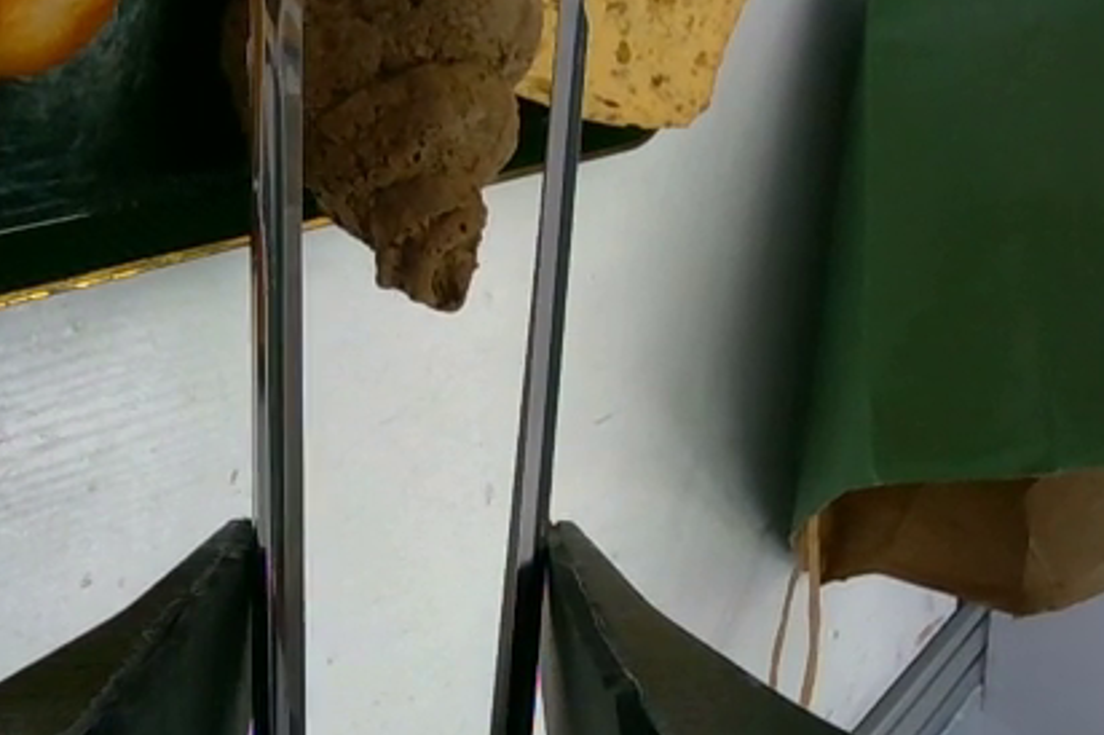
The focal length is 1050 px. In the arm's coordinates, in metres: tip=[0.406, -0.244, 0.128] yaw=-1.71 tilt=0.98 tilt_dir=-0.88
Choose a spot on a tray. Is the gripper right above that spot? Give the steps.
Tray: at (95, 170)
Going straight down, the gripper lands at: (53, 393)
Gap right in the image: about 0.011 m
Gap up in the image: about 0.048 m
Image right, in the arm's axes = (cos(yaw), sin(yaw)) = (cos(-1.71), sin(-1.71)) = (-0.139, -0.990)
Image up, in the arm's axes = (-sin(yaw), cos(yaw)) = (0.990, -0.139)
Move = gap right * image right + gap up * image up = 0.011 * (-0.139, -0.990) + 0.048 * (0.990, -0.139) = (0.046, -0.018) m
Target = tip + move = (0.406, -0.244) + (0.046, -0.018) = (0.452, -0.262) m
Distance to move = sqrt(0.046^2 + (-0.018)^2) = 0.049 m
Lined up (within 0.02 m)? 0.049 >= 0.02, so no
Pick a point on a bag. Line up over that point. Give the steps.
Bag: at (1049, 323)
Going straight down, the gripper lands at: (53, 393)
Gap right in the image: about 0.256 m
Gap up in the image: about 0.004 m
Image right, in the arm's axes = (cos(yaw), sin(yaw)) = (cos(-1.71), sin(-1.71)) = (-0.139, -0.990)
Image up, in the arm's axes = (-sin(yaw), cos(yaw)) = (0.990, -0.139)
Move = gap right * image right + gap up * image up = 0.256 * (-0.139, -0.990) + 0.004 * (0.990, -0.139) = (-0.032, -0.254) m
Target = tip + move = (0.406, -0.244) + (-0.032, -0.254) = (0.374, -0.498) m
Distance to move = sqrt((-0.032)^2 + (-0.254)^2) = 0.256 m
Lined up already (within 0.02 m)? 0.256 >= 0.02, so no
